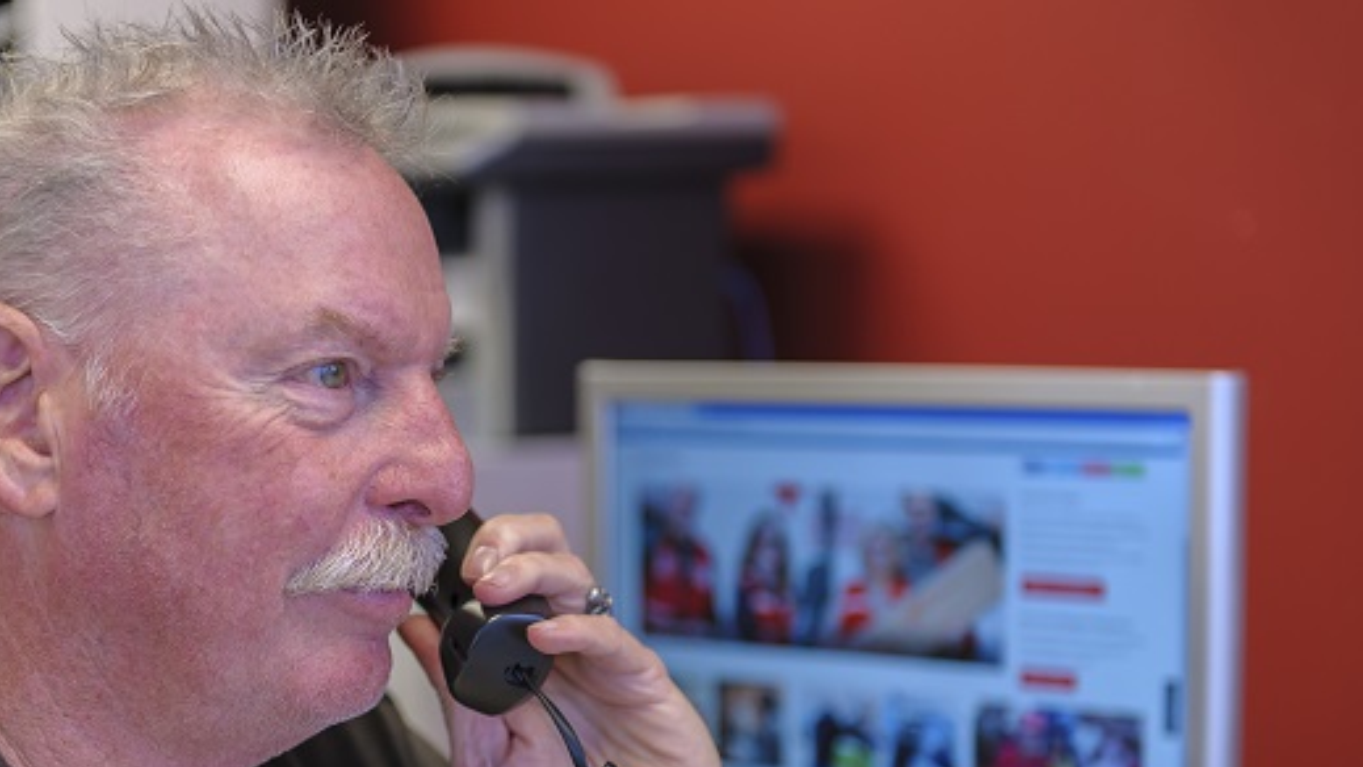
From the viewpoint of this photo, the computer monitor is 1.43 m away.
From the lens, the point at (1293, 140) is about 1.59 m away.
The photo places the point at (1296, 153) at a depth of 1.59 m.
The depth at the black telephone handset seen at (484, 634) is 1.26 m.
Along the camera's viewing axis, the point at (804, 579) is 1.47 m out.
